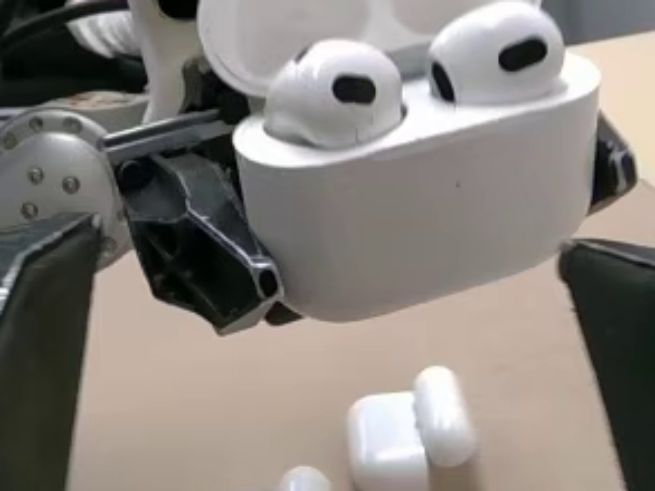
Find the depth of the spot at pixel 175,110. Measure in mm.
216 mm

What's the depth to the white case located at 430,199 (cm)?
13.0 cm

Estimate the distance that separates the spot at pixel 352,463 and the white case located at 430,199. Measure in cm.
25.5 cm

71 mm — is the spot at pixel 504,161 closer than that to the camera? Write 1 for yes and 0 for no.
0

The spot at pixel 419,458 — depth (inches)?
14.2 in

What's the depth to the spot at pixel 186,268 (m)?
0.166 m

